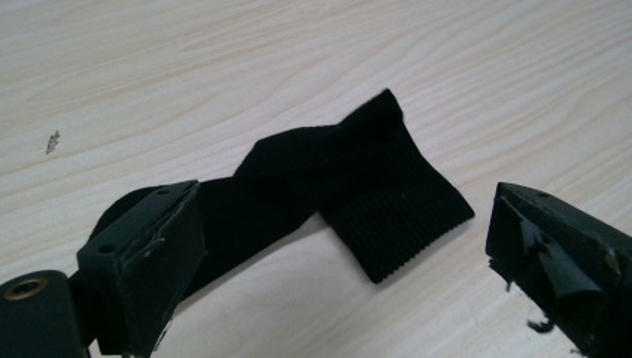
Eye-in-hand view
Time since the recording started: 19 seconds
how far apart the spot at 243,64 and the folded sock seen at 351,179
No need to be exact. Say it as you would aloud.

Twelve centimetres

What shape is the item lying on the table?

Long, with a bend

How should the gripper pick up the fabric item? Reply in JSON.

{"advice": "Pinch a raised fold gently and lift slowly"}

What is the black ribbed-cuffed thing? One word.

Sock

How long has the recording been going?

19 seconds

